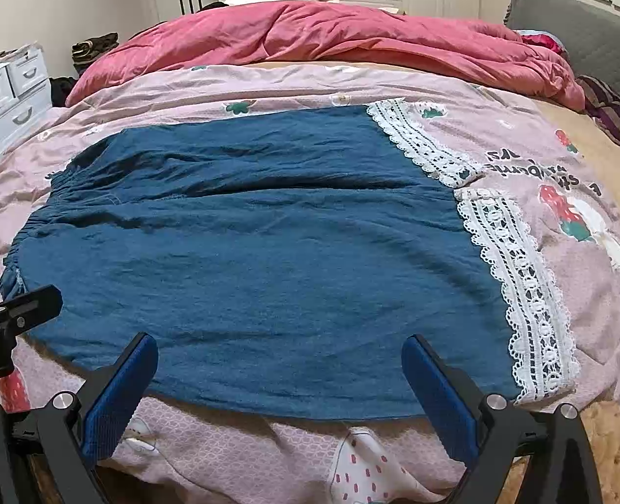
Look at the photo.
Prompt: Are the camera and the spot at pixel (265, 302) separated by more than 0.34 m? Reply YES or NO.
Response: NO

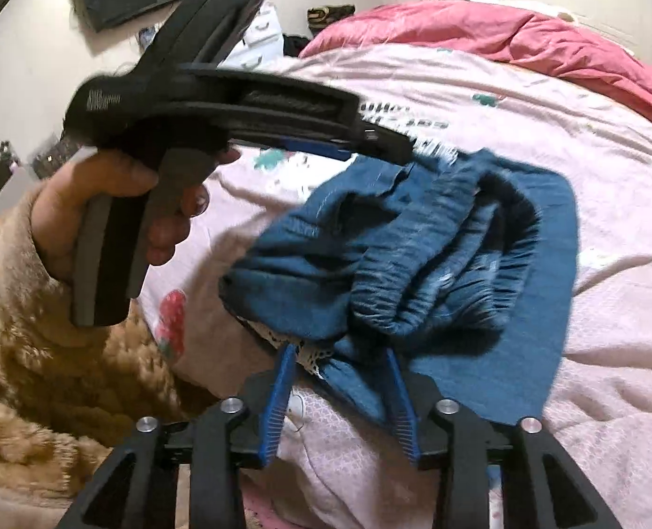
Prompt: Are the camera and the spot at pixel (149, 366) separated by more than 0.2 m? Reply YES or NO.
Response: YES

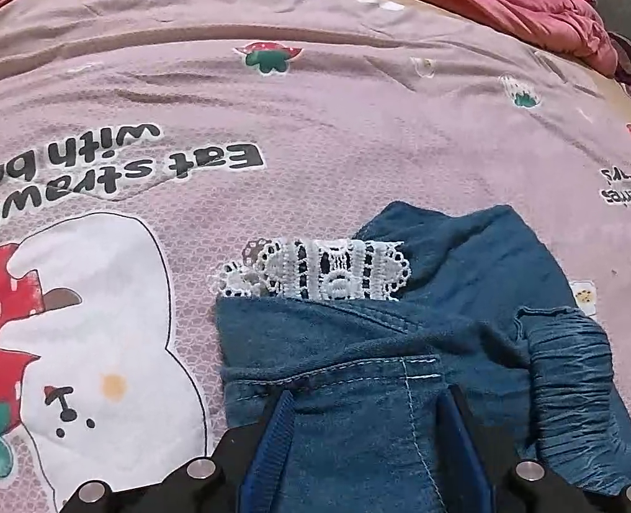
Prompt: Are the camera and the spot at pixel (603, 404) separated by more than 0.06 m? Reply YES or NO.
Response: YES

